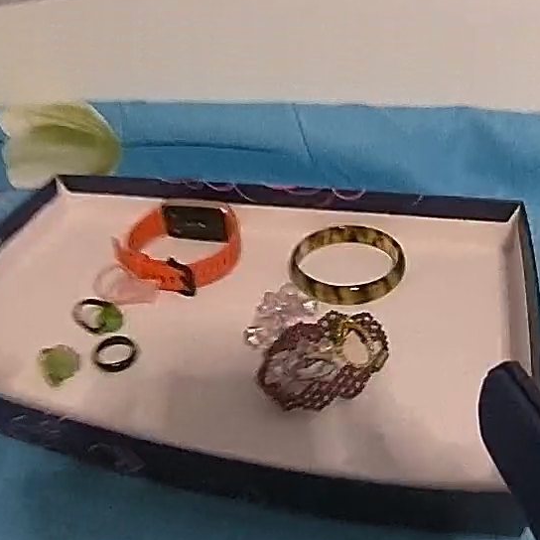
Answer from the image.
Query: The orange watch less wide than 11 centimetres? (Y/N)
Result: Y
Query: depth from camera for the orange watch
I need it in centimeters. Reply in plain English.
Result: Relative to the camera, the orange watch sits at a depth of 35 centimetres.
